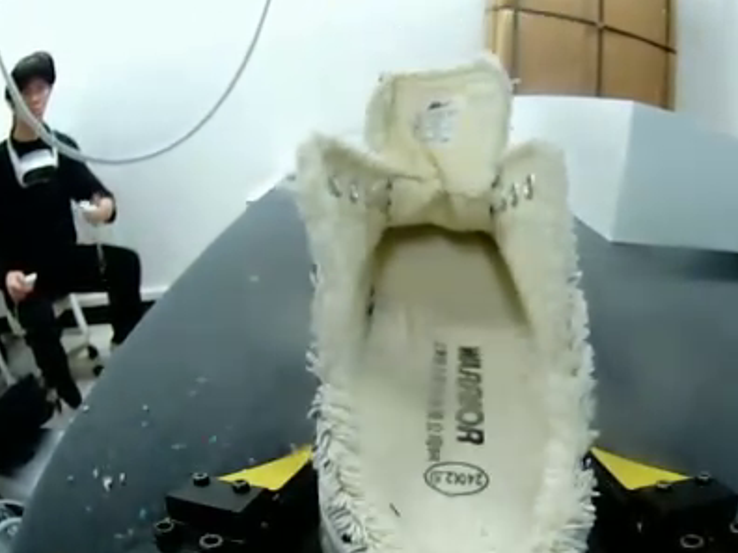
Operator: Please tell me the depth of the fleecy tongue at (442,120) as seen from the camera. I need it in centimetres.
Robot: 16.5cm from the camera.
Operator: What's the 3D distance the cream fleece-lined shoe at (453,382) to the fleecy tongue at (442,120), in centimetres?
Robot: ~11.3cm
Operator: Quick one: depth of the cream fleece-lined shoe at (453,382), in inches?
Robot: It's 5.0in away.
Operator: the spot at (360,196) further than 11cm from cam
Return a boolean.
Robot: True
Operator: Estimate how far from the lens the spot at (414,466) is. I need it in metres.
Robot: Roughly 0.101m from the viewpoint.
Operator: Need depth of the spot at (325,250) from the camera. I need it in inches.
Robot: Maybe 4.5in.
